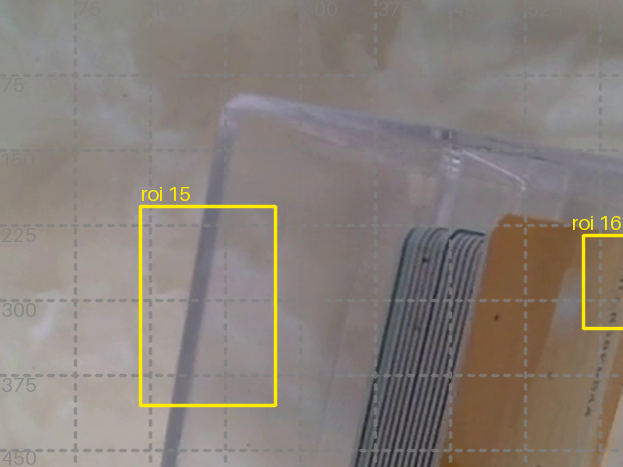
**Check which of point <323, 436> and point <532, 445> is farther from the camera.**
Point <323, 436>.

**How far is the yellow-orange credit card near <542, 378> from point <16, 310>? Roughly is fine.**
Approximately 6 inches.

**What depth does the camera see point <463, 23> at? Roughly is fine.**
Approximately 6 inches.

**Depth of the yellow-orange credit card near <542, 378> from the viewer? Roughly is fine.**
Approximately 4 inches.

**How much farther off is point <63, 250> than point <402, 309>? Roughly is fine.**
Approximately 4 inches.

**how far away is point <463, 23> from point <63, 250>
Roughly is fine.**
Approximately 5 inches.

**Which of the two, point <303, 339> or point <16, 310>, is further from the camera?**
Point <16, 310>.

